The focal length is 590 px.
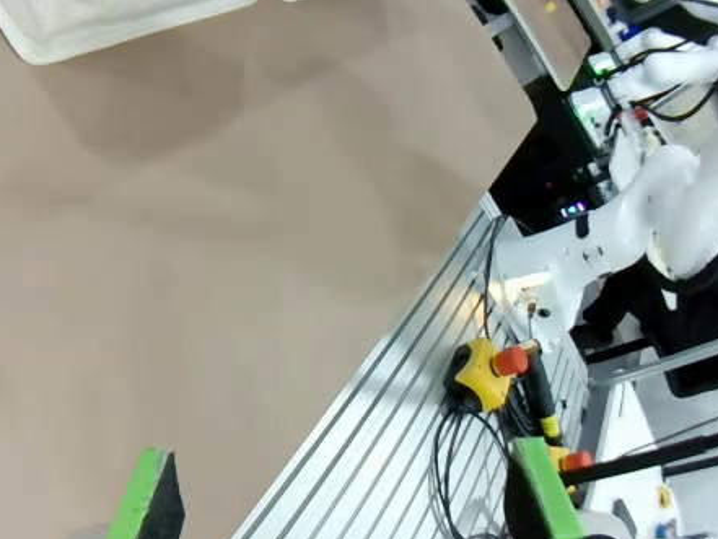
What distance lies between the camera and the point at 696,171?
0.78 metres

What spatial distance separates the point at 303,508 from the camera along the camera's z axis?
55.5cm

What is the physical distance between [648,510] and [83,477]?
1225 millimetres

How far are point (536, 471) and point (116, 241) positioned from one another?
305 millimetres

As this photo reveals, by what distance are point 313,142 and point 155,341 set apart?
0.26 metres

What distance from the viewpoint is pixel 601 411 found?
3.780ft

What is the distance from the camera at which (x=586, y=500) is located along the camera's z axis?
0.91 meters

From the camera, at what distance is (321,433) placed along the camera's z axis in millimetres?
611

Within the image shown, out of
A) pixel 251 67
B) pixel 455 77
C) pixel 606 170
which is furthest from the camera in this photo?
pixel 606 170

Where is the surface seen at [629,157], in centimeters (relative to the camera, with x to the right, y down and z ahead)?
(107.1, -45.1, 215.0)

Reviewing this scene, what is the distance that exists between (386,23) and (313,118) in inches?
10.94

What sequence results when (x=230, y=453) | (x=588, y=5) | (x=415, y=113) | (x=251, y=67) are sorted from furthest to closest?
(x=588, y=5), (x=415, y=113), (x=251, y=67), (x=230, y=453)

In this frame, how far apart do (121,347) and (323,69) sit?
379 mm

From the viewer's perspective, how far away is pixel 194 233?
1.308ft

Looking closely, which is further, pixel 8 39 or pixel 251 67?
pixel 251 67

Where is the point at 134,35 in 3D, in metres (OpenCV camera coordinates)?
(-0.172, -0.184, 0.412)

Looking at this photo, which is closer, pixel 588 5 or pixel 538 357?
pixel 538 357

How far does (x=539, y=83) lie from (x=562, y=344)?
3.812 ft

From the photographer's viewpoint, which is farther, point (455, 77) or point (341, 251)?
point (455, 77)

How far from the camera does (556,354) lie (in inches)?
42.93

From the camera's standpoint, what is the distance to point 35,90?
13.25 inches

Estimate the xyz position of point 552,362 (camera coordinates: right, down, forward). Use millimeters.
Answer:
(370, 173, 1074)

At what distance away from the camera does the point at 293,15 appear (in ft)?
1.92
